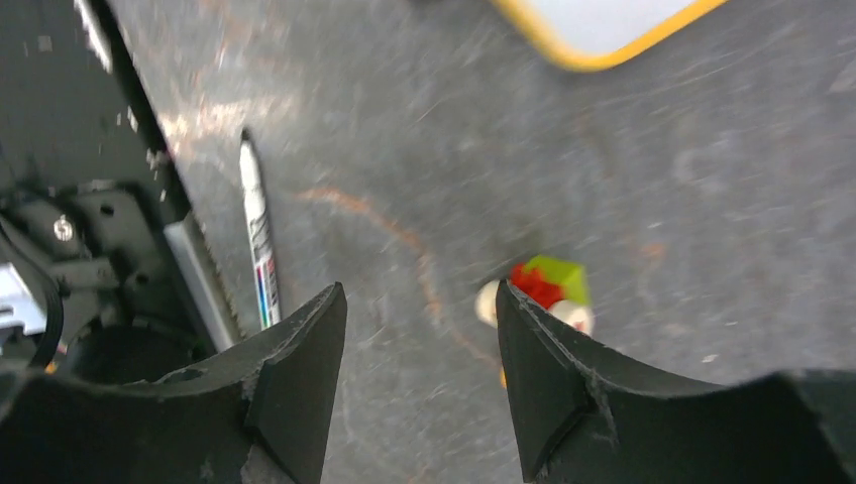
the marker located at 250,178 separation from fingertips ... 12.6 cm
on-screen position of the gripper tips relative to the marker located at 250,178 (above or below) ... below
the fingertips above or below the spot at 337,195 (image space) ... below
